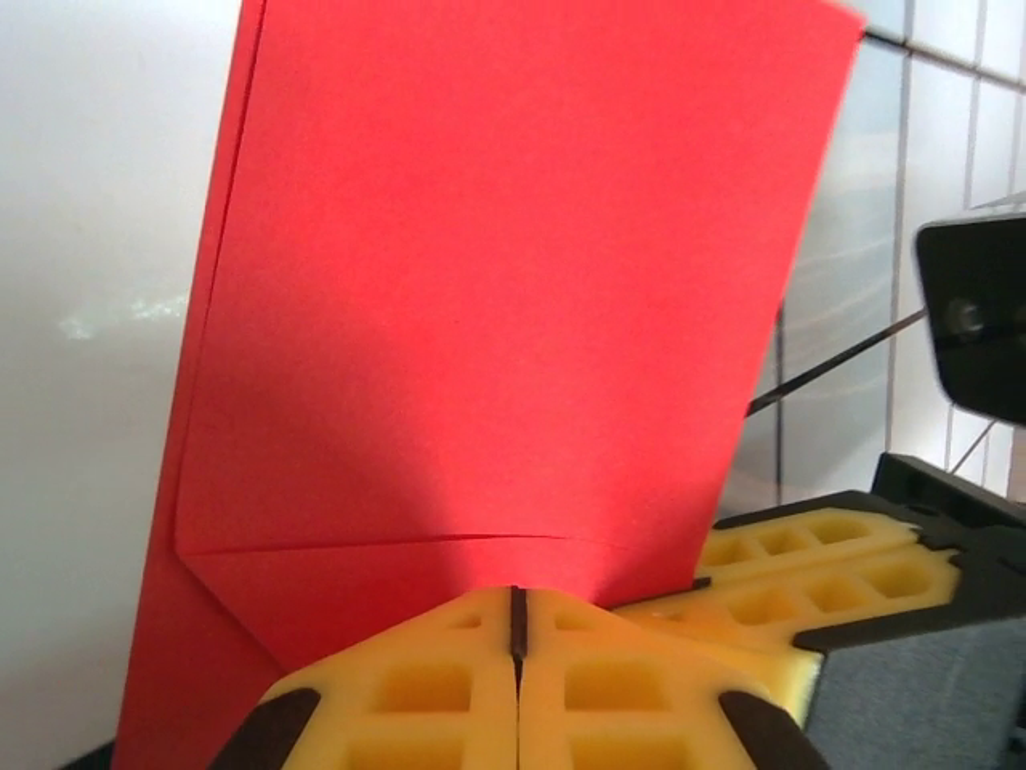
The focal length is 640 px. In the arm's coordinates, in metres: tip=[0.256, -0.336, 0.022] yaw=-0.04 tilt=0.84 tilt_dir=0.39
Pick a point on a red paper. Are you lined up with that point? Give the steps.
Red paper: pixel (504, 225)
Going straight down, the gripper lands at: (462, 591)
Error right in the image ≈ 0.004 m
Error up in the image ≈ 0.058 m
Image right, in the arm's axes = (cos(yaw), sin(yaw)) = (cos(-0.04), sin(-0.04)) = (0.999, -0.040)
Image up, in the arm's axes = (-sin(yaw), cos(yaw)) = (0.040, 0.999)
Move = error right × image right + error up × image up = 0.004 × (0.999, -0.040) + 0.058 × (0.040, 0.999) = (0.006, 0.058) m
Target = tip + move = (0.256, -0.336) + (0.006, 0.058) = (0.262, -0.278) m
Distance to move = √(0.006² + 0.058²) = 0.058 m
Lined up (within 0.02 m)? 0.058 ≥ 0.02, so no
